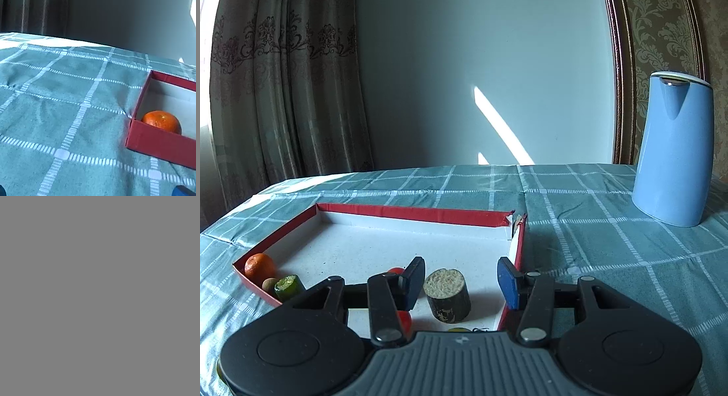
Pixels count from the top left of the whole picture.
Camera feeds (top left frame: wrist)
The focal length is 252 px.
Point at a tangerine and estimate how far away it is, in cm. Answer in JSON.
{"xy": [162, 122], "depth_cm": 24.2}
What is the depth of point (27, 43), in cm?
54.7
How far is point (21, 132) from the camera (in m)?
0.250
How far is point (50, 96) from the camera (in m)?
0.332
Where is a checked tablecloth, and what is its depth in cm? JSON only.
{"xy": [30, 129], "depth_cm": 25.7}
